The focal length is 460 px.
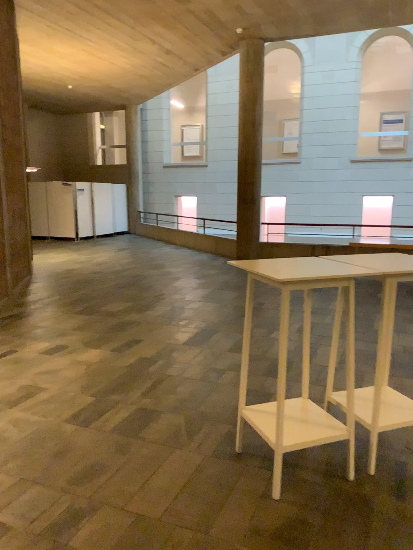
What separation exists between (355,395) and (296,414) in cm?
37

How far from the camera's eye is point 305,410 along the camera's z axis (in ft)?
8.83

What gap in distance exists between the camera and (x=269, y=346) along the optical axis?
4.59 meters

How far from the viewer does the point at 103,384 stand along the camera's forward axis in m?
3.73

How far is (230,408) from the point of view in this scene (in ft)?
11.1

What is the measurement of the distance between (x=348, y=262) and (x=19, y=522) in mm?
2092

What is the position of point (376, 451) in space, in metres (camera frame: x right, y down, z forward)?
(1.03, 1.08, 2.78)

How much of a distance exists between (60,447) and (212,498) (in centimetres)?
105

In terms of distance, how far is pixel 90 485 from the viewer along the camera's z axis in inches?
96.6

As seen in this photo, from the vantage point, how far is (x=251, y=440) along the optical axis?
281 centimetres

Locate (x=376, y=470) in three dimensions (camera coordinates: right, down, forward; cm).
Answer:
(96, 112, 259)

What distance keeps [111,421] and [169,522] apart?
1085 millimetres

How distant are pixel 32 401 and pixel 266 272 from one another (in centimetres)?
218

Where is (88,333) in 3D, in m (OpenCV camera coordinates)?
(-1.30, 0.65, 4.97)

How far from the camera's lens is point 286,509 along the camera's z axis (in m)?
2.27

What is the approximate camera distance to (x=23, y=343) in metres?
4.61

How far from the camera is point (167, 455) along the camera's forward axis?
2742mm

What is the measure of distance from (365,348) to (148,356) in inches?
81.2
